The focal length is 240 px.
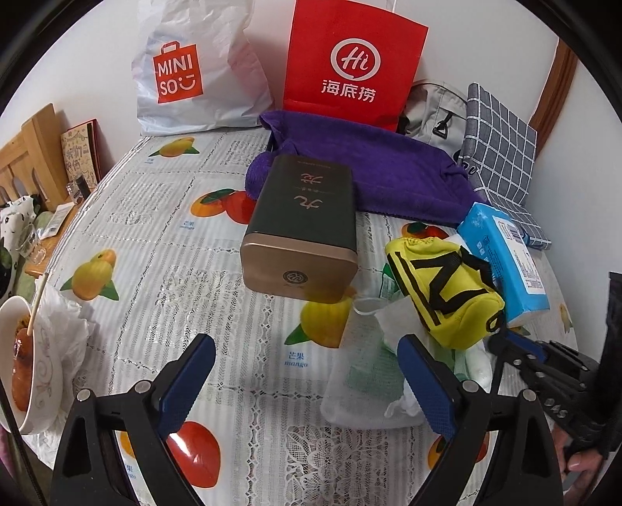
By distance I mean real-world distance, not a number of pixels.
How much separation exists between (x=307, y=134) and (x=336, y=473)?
43.6 cm

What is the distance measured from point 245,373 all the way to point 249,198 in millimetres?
185

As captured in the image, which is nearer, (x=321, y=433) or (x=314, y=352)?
(x=321, y=433)

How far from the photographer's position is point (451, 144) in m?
0.374

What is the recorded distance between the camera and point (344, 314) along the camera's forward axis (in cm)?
19.8

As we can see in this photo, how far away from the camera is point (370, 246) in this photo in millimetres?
247

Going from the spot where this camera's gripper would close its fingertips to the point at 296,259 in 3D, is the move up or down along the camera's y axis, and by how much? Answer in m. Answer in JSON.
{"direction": "up", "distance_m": 0.042}

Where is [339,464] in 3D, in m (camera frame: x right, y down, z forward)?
(0.023, 0.139, 0.129)

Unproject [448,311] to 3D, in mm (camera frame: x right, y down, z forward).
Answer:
(93, 27, 136)

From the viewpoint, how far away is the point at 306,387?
0.159 m

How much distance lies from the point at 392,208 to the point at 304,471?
0.908ft

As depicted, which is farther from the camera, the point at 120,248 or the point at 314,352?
the point at 120,248

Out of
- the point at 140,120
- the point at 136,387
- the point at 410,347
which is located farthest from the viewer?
the point at 140,120

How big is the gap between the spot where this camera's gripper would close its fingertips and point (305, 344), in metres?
0.052

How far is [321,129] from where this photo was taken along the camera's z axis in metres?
0.358

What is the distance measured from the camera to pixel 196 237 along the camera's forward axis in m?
0.219

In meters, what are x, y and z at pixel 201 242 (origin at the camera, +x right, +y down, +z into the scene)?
(-0.103, -0.027, 0.216)

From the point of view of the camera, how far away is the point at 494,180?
0.359m

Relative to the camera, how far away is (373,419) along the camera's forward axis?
0.150m

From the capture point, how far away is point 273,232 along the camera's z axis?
0.155 m

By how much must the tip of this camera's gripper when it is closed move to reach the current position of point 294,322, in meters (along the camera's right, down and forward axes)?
(-0.010, 0.007, 0.057)

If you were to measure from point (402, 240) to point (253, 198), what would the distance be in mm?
163

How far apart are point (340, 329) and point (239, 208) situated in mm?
162

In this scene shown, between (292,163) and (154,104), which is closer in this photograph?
(292,163)

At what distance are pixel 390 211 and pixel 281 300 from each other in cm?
17.0

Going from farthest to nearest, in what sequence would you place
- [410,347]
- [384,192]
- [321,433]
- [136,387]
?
[384,192] → [321,433] → [410,347] → [136,387]

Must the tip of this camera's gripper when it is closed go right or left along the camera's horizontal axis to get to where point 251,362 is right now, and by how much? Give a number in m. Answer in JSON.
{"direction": "left", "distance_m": 0.041}
